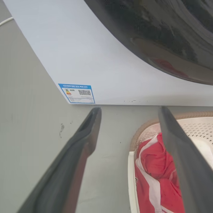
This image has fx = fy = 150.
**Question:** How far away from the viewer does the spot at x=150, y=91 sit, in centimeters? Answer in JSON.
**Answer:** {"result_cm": 35.2}

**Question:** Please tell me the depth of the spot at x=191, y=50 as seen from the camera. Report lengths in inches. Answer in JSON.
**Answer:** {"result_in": 7.0}

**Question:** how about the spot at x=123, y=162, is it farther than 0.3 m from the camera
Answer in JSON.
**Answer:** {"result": true}

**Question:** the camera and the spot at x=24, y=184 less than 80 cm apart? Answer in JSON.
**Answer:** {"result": true}

